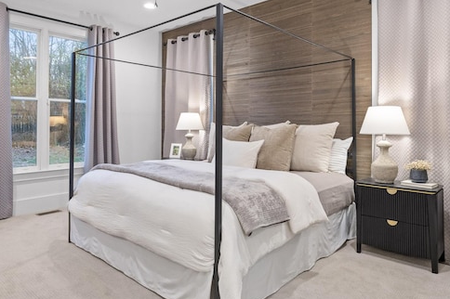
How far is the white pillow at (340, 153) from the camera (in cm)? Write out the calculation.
Edges: (351, 136), (343, 174)
Physical size ≈ 36.5 cm
Size in the image = √((351 - 343)² + (174 - 136)²) = 39 px
Focal length ≈ 340 px
Depth = focal length · physical size / size in the image = 340 · 36.5 / 39 = 318.2 cm
